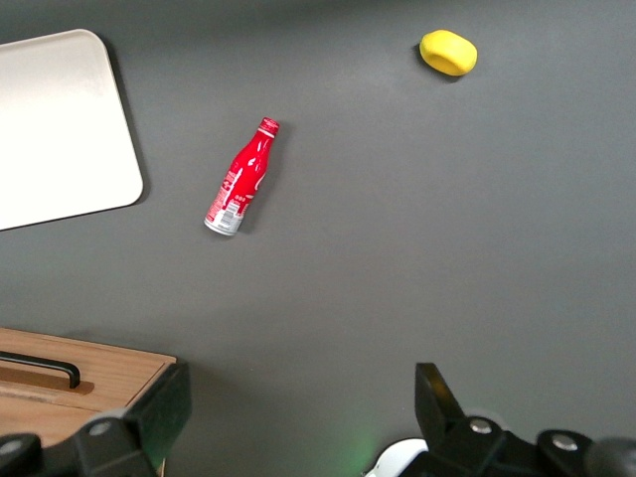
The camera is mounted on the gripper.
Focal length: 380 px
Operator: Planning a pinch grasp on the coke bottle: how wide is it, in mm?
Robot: 52 millimeters or so.
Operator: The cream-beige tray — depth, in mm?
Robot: The cream-beige tray sits about 604 millimeters away.
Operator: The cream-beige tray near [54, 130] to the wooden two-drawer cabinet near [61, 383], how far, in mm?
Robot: They're about 388 millimeters apart.
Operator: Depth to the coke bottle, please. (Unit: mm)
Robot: Close to 579 millimeters.
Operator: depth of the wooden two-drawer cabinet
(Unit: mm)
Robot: Looks like 540 millimeters.
